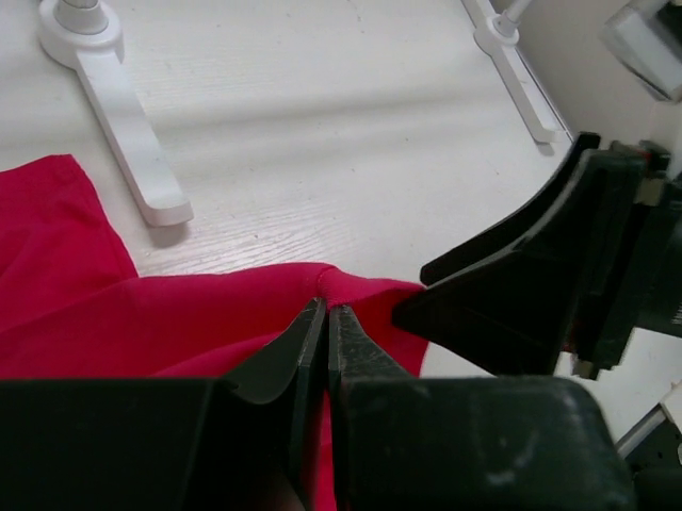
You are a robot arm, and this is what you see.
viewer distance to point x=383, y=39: 505 mm
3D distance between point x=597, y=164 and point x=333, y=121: 321 mm
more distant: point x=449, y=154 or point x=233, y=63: point x=449, y=154
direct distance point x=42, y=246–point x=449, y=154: 393 mm
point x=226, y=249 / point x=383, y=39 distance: 344 mm
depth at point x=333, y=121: 424 mm
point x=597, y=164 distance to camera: 138 mm
